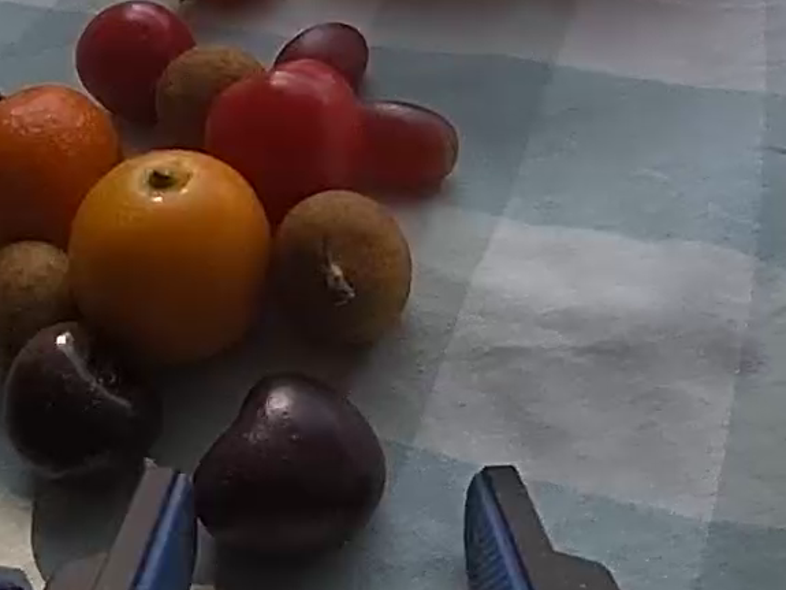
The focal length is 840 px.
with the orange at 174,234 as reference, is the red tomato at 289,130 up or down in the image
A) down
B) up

B) up

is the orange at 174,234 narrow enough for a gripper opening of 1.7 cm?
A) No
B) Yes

A) No

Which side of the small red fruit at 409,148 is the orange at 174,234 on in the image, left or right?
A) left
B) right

A) left

